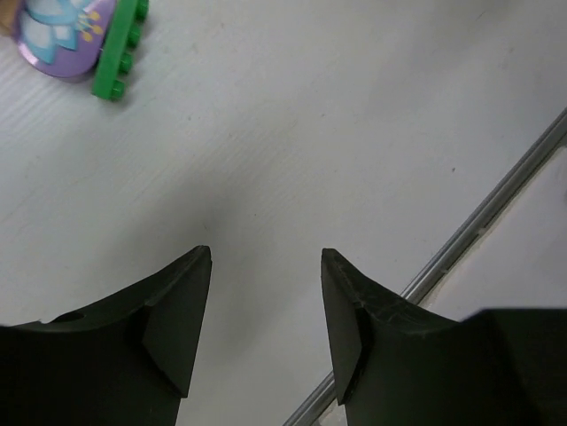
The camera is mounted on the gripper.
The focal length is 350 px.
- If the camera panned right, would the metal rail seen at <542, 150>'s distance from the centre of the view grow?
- No
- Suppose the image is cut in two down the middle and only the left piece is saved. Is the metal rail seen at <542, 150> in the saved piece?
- No
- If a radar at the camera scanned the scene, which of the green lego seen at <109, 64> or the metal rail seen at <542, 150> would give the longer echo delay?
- The metal rail
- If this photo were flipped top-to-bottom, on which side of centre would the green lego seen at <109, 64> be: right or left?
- Left
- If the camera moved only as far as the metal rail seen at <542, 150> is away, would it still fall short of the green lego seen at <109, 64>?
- No
